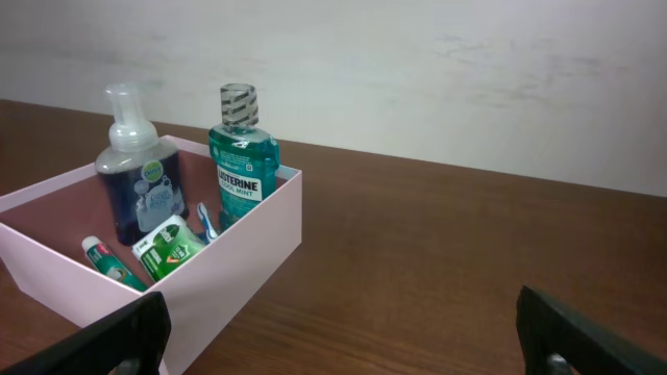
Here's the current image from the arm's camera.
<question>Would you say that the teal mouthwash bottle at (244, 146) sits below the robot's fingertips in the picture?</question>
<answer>No</answer>
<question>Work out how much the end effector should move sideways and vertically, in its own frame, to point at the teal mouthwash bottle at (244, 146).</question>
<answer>Left: 8.0 centimetres, down: 2.3 centimetres</answer>
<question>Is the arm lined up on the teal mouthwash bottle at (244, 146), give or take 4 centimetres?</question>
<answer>No</answer>
